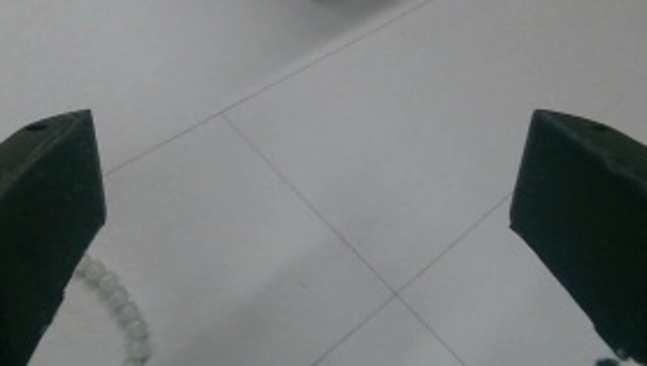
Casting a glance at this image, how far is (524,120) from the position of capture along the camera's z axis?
0.209 metres

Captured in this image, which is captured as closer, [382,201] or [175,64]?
[382,201]

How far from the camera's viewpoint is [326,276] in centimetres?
15.8

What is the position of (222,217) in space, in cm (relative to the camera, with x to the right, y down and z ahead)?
(-3.4, 1.2, 16.4)

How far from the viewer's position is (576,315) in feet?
0.535

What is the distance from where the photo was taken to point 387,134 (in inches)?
7.70

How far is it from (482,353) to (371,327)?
33mm

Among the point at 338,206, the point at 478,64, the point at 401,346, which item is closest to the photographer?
the point at 401,346

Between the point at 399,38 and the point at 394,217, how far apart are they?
0.094m

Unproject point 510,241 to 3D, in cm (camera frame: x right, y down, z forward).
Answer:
(6.2, 1.9, 17.6)

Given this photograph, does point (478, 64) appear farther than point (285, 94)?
Yes

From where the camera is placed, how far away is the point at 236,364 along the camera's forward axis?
0.138 meters

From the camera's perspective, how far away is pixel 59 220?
3.13 inches

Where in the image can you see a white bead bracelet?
(119,362)

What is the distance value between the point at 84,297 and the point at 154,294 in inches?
0.79

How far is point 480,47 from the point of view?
0.232 m

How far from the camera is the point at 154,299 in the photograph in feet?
0.474

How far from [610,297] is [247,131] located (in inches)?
5.24
